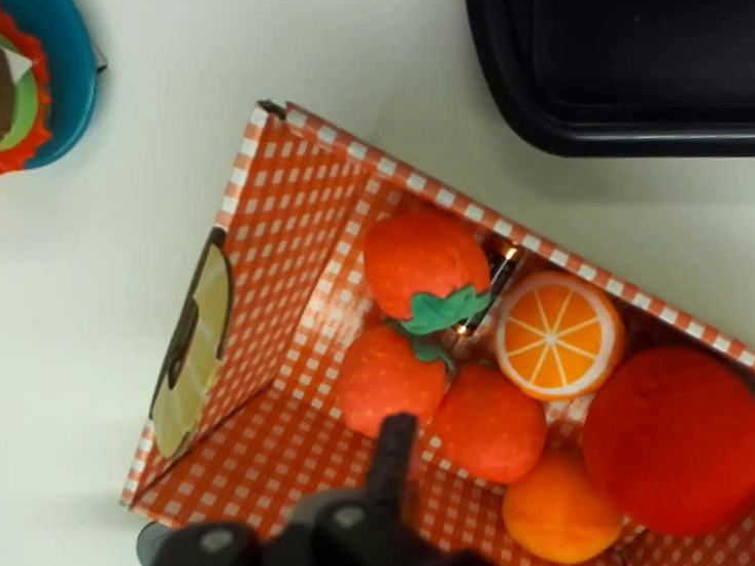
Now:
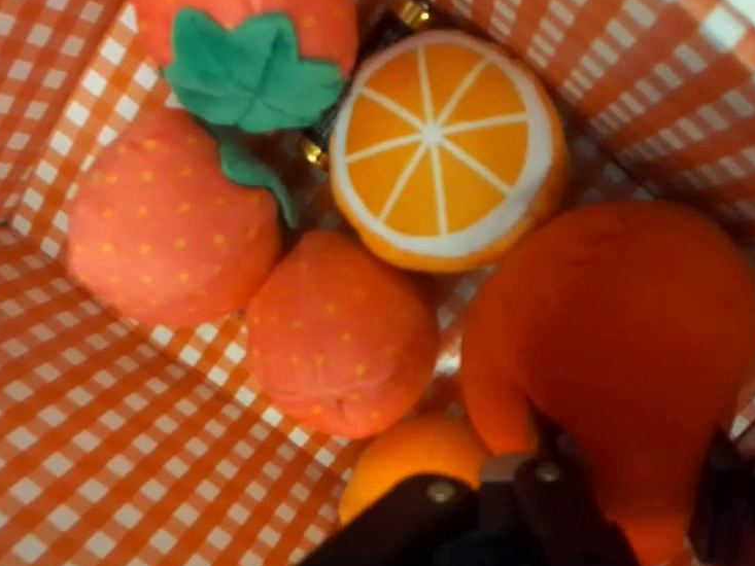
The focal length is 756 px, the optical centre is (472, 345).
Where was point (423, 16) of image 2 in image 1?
[516, 251]
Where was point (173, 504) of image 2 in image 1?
hidden
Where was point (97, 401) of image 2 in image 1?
[336, 467]
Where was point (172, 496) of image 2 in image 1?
hidden
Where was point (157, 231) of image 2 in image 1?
[393, 397]
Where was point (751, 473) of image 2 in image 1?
on the gripper
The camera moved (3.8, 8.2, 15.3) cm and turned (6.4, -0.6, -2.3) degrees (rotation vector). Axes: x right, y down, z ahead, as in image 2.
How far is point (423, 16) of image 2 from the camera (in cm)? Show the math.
Same point in image 1: (516, 251)
Lens distortion: small
With the camera's turn undone = (516, 251) rotated by (-6.4, 0.6, 2.3) degrees = (526, 338)
Disparity in y = 338 - 16 = 322 px
Pixels from centre = 338 - 345 = -7 px
Depth = (focal length * move down - pixels from centre * move ahead) / disparity = (756 * 8.2 - (-7) * 15.3) / 322 = (6199.2 - (-107.1)) / 322 = 6306.3 / 322 = 19.6 cm
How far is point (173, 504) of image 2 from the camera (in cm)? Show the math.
Same point in image 1: hidden, so can't triangulate
Depth: about 19.9 cm
